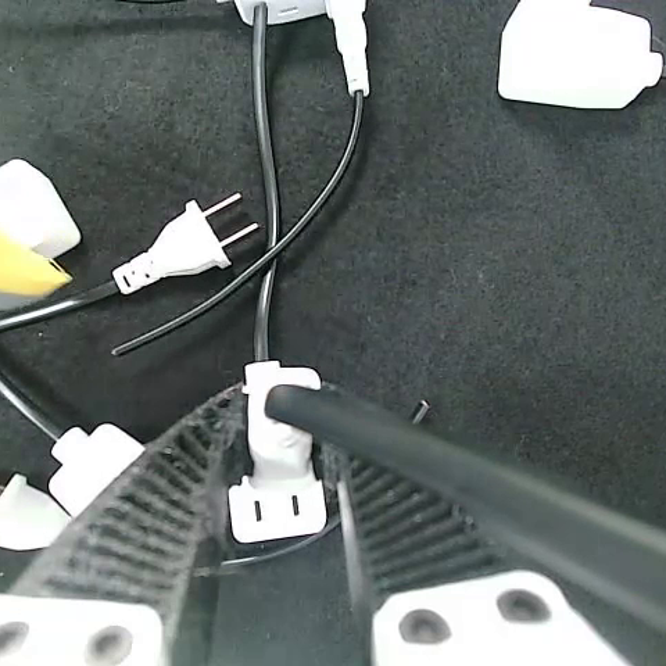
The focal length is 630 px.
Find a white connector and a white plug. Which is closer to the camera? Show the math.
White connector: pixel (92, 458), depth ≈ 19.8 cm
White plug: pixel (576, 54), depth ≈ 21.8 cm
Depths: 19.8 < 21.8
Answer: white connector
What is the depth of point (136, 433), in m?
0.22
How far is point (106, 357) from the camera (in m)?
0.22
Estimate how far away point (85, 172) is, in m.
0.23
